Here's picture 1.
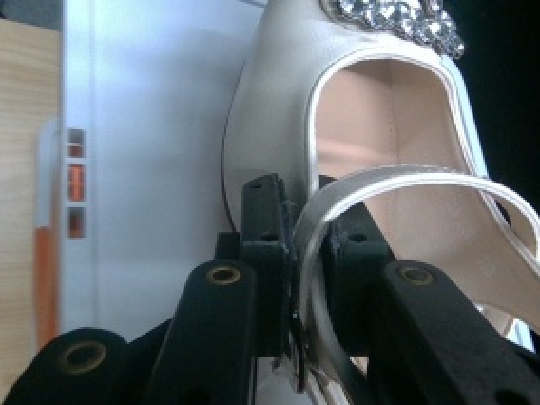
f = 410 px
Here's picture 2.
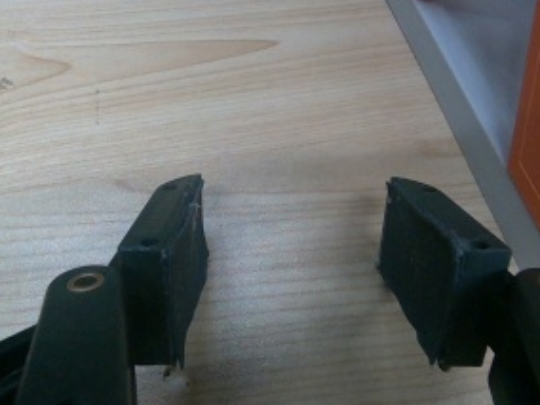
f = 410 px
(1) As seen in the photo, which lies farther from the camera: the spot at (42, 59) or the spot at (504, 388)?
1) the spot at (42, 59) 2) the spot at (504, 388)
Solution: 1
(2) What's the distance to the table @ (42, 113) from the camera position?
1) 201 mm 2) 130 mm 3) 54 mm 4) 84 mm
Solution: 2
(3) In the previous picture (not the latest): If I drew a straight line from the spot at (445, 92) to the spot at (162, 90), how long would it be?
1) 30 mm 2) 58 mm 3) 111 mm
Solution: 3
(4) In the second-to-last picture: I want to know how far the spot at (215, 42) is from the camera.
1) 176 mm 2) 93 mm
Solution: 1
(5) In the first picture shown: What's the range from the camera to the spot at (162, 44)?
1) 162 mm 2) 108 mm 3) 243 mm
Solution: 1
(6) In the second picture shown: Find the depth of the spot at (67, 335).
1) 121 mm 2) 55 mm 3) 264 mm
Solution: 2
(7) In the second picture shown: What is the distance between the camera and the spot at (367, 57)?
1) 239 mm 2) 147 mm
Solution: 2
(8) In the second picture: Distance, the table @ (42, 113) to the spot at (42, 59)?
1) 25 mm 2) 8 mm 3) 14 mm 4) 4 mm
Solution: 1
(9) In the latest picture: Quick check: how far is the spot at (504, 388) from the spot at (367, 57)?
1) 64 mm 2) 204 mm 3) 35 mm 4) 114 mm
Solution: 4
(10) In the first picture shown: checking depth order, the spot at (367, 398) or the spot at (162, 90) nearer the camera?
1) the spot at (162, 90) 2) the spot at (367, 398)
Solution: 2
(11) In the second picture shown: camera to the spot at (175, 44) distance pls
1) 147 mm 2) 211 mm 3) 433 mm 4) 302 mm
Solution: 1
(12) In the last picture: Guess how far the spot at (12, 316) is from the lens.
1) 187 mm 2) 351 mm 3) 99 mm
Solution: 3
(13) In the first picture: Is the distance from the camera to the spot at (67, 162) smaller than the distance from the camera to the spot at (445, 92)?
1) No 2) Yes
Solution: 2
